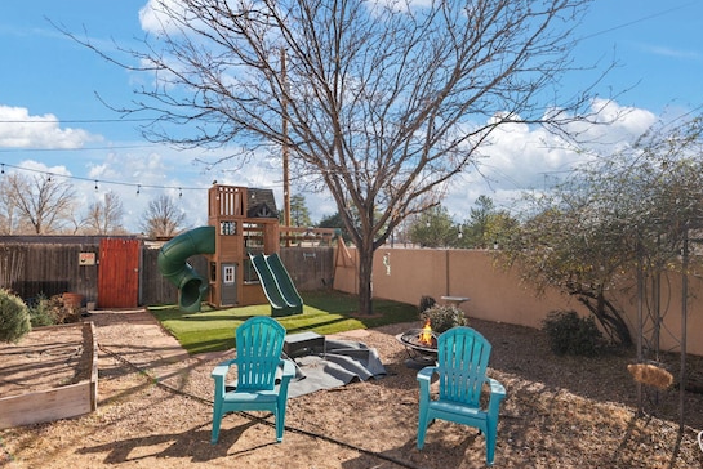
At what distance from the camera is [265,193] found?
12747 millimetres

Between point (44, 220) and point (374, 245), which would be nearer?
point (374, 245)

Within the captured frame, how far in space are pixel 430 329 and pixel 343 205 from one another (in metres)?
4.14

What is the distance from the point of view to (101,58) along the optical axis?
6.53 metres

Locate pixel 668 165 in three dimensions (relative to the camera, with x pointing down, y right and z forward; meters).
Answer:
(-0.69, 3.17, 4.66)

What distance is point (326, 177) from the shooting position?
9.30m

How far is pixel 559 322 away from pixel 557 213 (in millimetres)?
1672

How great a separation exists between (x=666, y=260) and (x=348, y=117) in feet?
19.9

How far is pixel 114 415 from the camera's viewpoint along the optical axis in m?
4.17

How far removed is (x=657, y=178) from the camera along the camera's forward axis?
15.2 ft

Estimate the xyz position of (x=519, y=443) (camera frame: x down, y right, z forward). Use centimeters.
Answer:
(168, 134, 368)

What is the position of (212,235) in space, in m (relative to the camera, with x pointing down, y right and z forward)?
(0.02, -3.40, 11.28)

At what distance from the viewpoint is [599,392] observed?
5.01m

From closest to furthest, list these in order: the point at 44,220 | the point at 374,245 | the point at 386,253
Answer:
the point at 374,245
the point at 386,253
the point at 44,220

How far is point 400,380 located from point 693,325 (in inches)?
169

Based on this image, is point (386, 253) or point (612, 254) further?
point (386, 253)

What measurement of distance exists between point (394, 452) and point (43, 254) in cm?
1116

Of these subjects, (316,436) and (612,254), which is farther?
(612,254)

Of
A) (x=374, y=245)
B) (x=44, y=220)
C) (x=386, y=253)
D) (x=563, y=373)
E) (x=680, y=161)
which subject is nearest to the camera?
(x=680, y=161)

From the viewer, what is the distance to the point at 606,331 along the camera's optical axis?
7.12 metres

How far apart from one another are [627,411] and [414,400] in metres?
1.99

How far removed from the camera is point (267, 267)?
34.9 feet

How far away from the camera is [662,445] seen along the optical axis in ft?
11.9
